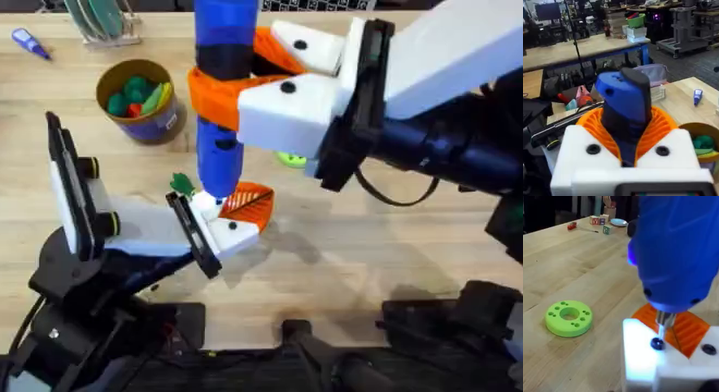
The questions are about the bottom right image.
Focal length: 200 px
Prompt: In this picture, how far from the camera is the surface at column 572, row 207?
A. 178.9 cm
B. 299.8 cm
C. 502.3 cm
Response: B

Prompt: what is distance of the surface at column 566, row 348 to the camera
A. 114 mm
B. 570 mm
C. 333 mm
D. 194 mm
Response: C

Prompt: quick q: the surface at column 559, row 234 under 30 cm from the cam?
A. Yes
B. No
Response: B

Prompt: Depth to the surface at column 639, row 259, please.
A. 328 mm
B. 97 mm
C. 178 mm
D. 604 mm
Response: B

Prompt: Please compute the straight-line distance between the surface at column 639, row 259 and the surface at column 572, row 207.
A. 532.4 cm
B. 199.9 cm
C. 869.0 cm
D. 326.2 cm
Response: D

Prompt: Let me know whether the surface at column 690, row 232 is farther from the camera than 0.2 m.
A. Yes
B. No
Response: B

